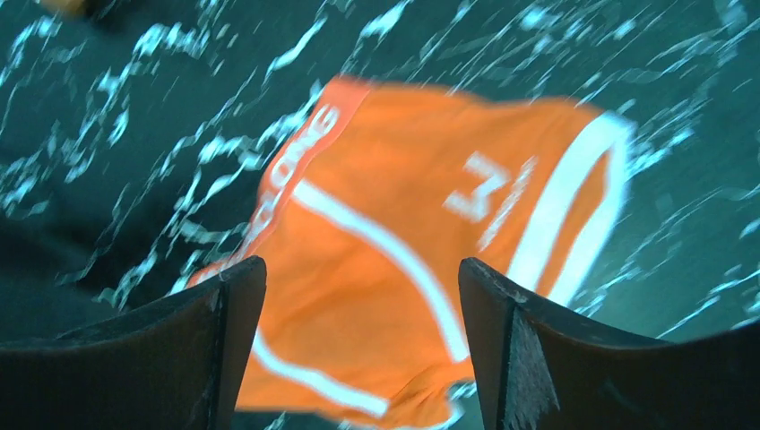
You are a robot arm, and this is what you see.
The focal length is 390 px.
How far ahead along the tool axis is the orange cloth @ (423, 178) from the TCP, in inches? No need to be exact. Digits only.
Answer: 4
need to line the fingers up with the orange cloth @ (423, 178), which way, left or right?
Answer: right
